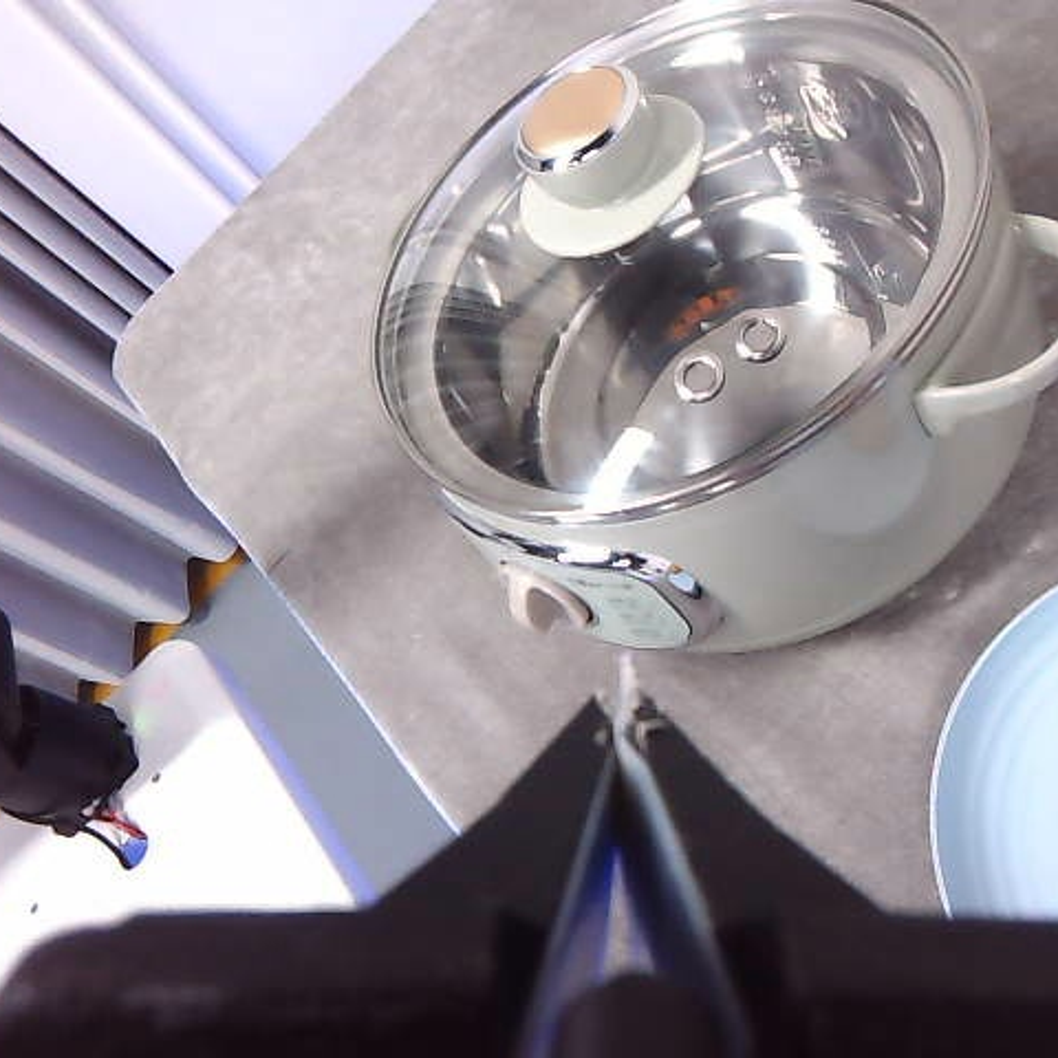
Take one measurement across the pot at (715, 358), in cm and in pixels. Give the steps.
Physical size ≈ 22.0 cm
Edge pixels: (453, 516), (990, 149)
Size in pixels = √((990 − 453)² + (516 − 149)²) = 650 px
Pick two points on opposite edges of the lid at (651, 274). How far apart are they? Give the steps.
Physical size ≈ 23.7 cm
Edge pixels: (411, 453), (951, 53)
Size in pixels = √((951 − 411)² + (453 − 53)²) = 672 px
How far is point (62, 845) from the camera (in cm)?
55.2
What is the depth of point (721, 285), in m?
0.475
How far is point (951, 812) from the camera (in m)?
0.339
